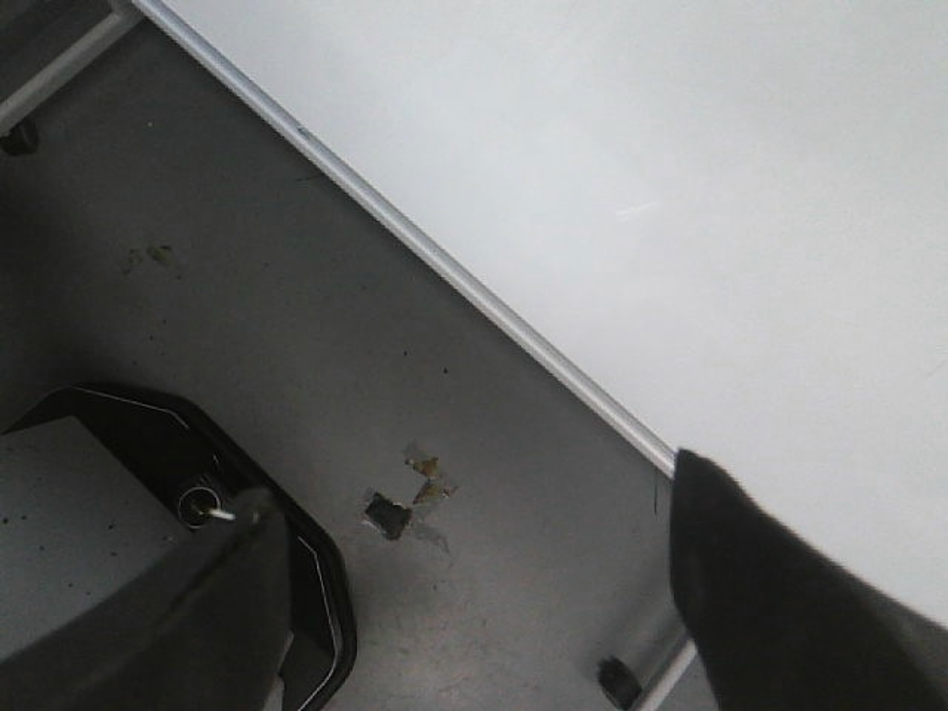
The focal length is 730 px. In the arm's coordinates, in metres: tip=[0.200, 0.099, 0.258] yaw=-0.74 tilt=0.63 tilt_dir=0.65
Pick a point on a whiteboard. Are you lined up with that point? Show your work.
Whiteboard: pixel (689, 196)
Going straight down, the gripper lands at: (401, 539)
Error right in the image ≈ 0.126 m
Error up in the image ≈ 0.156 m
Image right, in the arm's axes = (cos(yaw), sin(yaw)) = (cos(-0.74), sin(-0.74)) = (0.738, -0.674)
Image up, in the arm's axes = (-sin(yaw), cos(yaw)) = (0.674, 0.738)
Move = error right · image right + error up · image up = 0.126 · (0.738, -0.674) + 0.156 · (0.674, 0.738) = (0.198, 0.030) m
Target = tip + move = (0.200, 0.099) + (0.198, 0.030) = (0.398, 0.129) m
Length of the move = √(0.198² + 0.030²) = 0.200 m
Lined up (within 0.02 m)? 0.200 ≥ 0.02, so no
